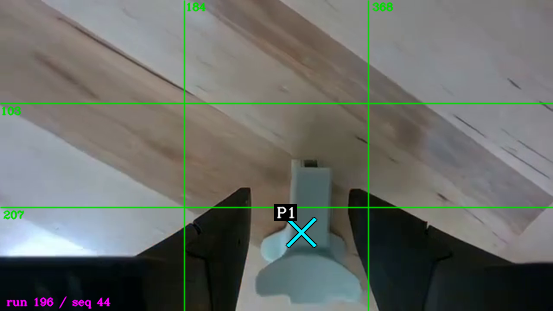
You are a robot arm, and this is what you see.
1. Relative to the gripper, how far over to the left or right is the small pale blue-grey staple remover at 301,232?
Left 0.2 centimeters.
